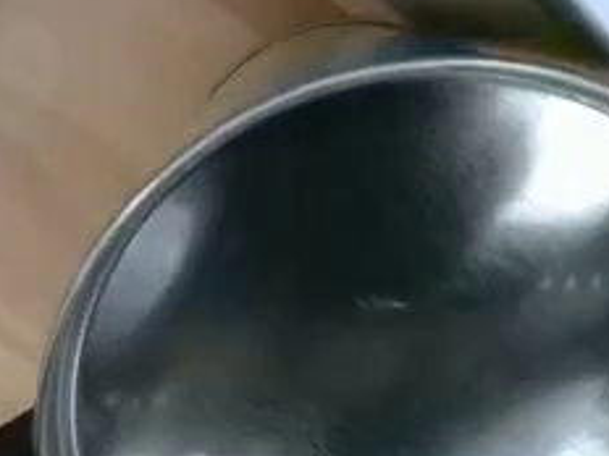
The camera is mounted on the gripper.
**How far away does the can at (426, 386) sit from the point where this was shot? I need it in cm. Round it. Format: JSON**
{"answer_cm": 7}

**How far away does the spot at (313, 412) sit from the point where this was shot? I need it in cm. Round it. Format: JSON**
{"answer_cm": 7}

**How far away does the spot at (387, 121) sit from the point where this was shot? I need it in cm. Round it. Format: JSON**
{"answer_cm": 6}

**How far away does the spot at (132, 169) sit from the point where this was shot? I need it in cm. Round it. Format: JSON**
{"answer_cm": 16}

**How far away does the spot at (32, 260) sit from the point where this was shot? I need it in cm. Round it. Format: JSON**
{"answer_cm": 17}

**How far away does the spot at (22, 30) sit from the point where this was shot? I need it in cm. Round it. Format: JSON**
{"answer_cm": 16}

